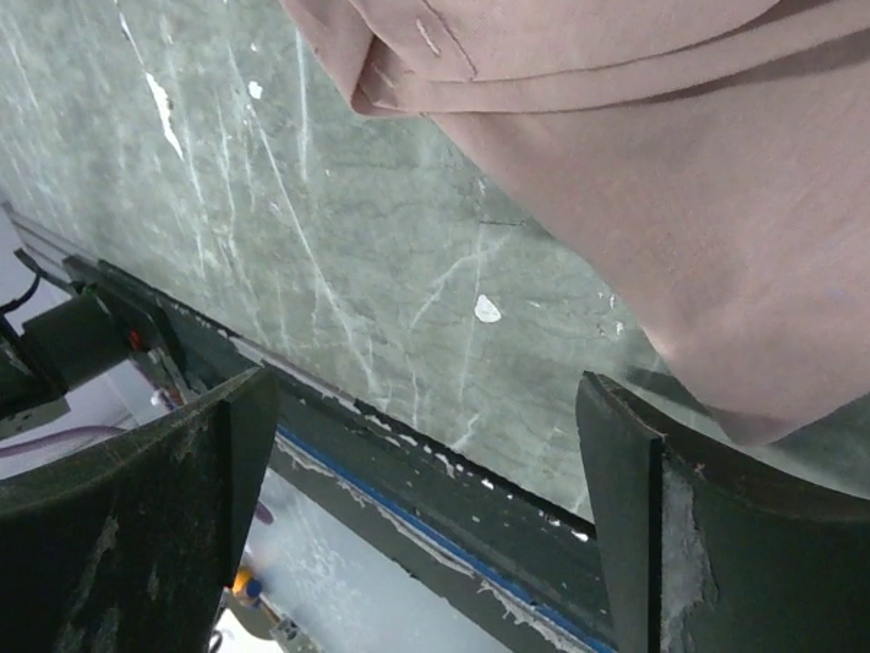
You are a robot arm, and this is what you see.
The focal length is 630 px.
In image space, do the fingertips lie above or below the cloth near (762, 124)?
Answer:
below
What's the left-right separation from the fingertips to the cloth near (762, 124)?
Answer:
right 56 millimeters
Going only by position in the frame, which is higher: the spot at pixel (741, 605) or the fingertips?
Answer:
the fingertips
